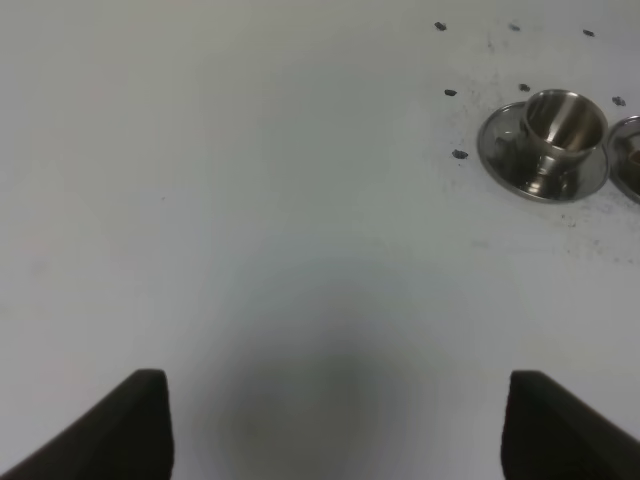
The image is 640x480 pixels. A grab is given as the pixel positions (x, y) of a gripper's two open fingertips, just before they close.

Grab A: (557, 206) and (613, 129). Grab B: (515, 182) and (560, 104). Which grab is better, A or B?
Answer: B

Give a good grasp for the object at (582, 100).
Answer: [[498, 161], [606, 164]]

